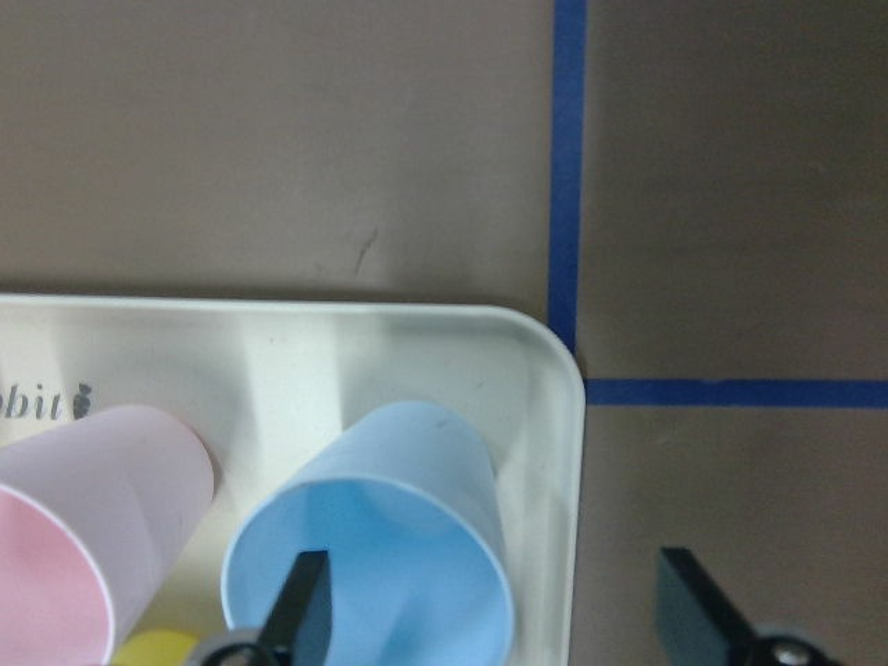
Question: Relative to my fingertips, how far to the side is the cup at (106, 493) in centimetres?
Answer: 11.2 centimeters left

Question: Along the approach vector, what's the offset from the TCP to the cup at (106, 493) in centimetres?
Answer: 2.9 centimeters

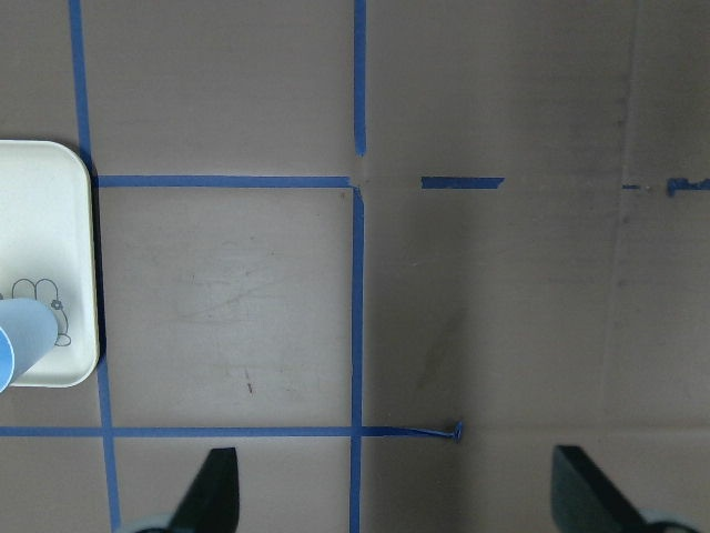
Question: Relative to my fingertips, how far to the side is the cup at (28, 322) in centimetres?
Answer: 29.1 centimeters left

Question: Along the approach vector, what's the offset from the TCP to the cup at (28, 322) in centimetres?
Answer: 27.2 centimeters

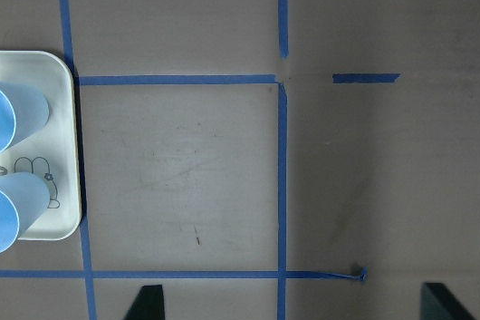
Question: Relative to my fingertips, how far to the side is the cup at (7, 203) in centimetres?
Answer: 27.7 centimeters left

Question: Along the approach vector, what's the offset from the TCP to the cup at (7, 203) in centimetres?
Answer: 27.1 centimeters

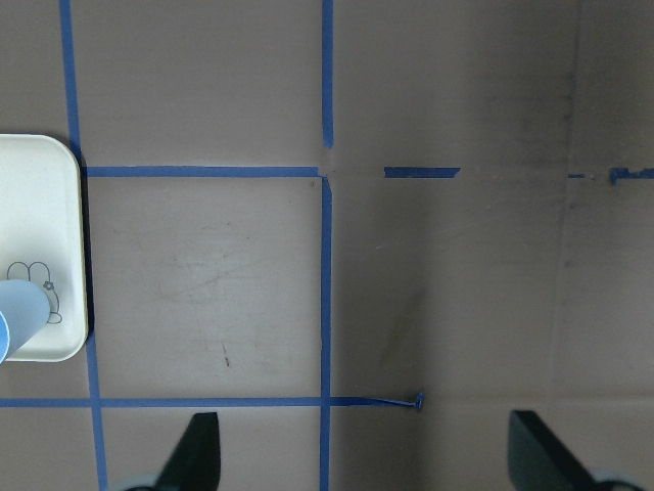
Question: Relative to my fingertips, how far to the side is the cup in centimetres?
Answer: 29.4 centimeters left

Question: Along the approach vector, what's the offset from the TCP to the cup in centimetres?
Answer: 27.4 centimeters

